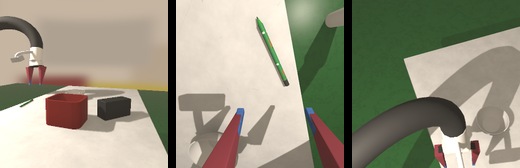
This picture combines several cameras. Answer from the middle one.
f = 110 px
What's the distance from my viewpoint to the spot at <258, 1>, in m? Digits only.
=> 0.175
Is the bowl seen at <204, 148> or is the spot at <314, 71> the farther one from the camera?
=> spot at <314, 71>
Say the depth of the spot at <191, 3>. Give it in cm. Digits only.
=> 18.8
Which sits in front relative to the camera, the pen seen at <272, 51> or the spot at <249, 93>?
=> pen seen at <272, 51>
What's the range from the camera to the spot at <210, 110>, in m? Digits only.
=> 0.271
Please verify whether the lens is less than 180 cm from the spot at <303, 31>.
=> yes
